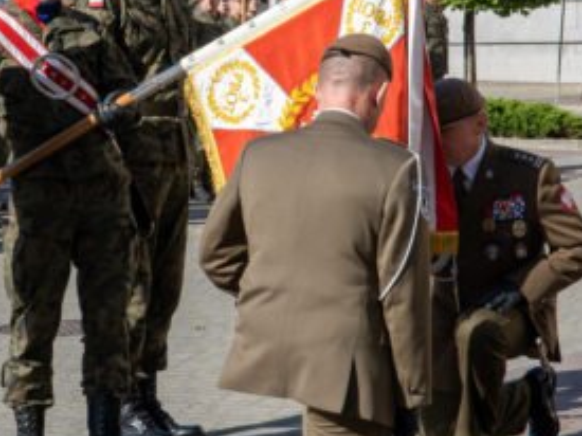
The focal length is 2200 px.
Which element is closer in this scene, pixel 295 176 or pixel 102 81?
pixel 295 176

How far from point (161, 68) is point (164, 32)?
14 cm

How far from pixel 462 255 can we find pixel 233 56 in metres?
1.15

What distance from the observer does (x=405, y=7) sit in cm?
783

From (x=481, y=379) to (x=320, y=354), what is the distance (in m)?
1.39

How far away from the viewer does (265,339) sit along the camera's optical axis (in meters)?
6.24

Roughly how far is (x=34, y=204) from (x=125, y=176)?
0.38 m

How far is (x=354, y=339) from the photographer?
6137 mm

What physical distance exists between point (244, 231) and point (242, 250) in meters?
0.07

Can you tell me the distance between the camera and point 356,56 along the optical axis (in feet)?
20.5

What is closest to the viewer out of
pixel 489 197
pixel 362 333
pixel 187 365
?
pixel 362 333

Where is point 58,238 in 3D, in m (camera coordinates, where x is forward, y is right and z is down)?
(7.80, -0.83, 0.07)

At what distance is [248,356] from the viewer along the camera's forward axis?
20.6 ft

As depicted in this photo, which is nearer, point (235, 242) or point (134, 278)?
point (235, 242)

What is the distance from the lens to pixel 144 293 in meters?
8.27

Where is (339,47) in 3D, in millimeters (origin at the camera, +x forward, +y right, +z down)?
(6287, 138, -485)

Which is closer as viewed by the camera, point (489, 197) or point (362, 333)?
point (362, 333)

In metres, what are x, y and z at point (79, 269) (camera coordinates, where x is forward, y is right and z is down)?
(7.97, -0.77, 0.19)

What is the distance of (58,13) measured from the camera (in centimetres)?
795

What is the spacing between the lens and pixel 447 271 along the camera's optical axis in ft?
24.3

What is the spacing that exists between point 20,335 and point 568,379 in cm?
304

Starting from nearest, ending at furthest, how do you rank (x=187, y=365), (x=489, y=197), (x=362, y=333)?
1. (x=362, y=333)
2. (x=489, y=197)
3. (x=187, y=365)

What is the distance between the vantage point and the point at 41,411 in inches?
305
